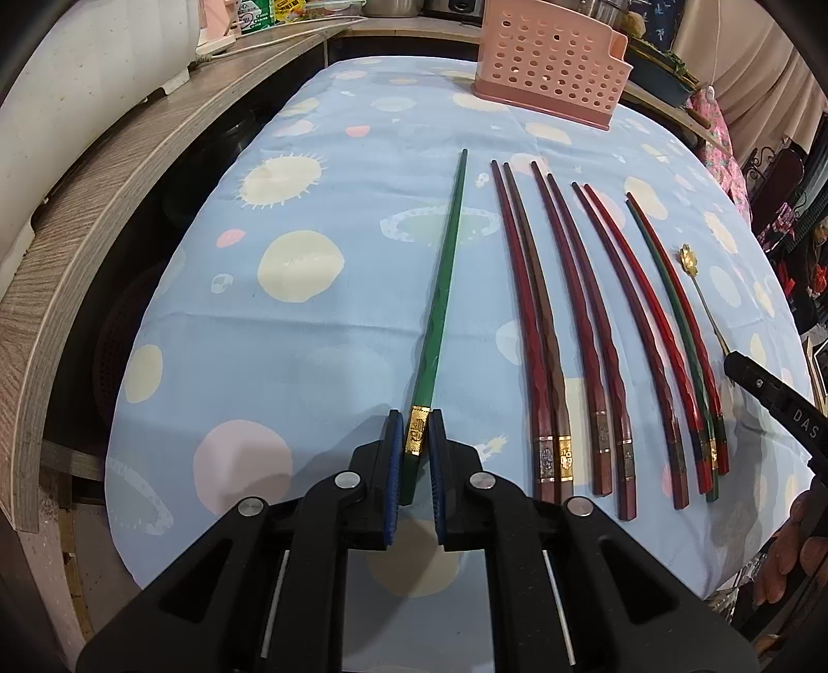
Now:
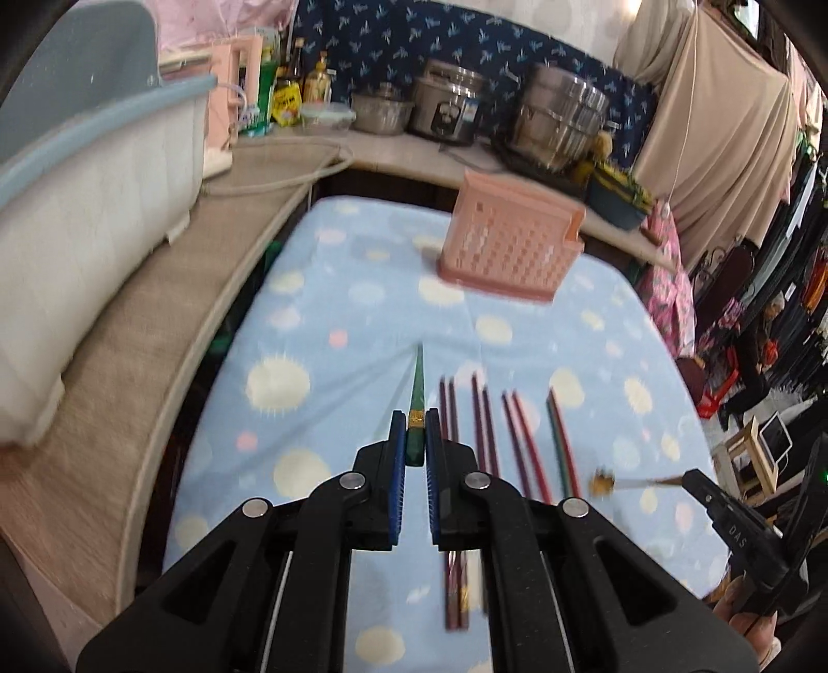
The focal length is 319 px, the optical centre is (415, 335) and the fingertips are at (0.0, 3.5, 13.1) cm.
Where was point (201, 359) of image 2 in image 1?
[181, 149]
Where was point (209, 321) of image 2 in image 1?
[196, 115]
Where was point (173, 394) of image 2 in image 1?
[136, 174]
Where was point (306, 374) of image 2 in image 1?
[317, 162]
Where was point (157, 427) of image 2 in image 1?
[105, 208]
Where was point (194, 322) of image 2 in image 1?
[179, 121]
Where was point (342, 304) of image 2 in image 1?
[363, 112]
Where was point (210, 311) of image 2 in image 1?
[197, 109]
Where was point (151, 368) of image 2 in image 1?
[122, 168]
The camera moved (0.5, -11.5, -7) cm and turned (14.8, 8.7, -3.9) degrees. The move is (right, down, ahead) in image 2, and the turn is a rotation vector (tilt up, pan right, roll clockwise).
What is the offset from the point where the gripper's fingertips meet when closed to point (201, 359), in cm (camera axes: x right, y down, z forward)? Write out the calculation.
Same point in image 1: (181, 149)
Lens distortion: too large to triangulate
Depth by eye ≈ 21.4 cm
Right of the camera ≈ -17.2 cm
Down from the camera ≈ 1.9 cm
From the fingertips = (right, down, depth) − fingertips = (-17.2, 1.9, 21.4) − (0.0, 3.5, 13.1) = (-17.2, -1.6, 8.3) cm
Between the fingers? no
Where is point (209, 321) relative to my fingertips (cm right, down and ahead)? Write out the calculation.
Same point in image 1: (196, 115)
Lens distortion: too large to triangulate
Depth by eye ≈ 22.3 cm
Right of the camera ≈ -16.9 cm
Down from the camera ≈ -1.2 cm
From the fingertips = (right, down, depth) − fingertips = (-16.9, -1.2, 22.3) − (0.0, 3.5, 13.1) = (-16.9, -4.7, 9.2) cm
Between the fingers? no
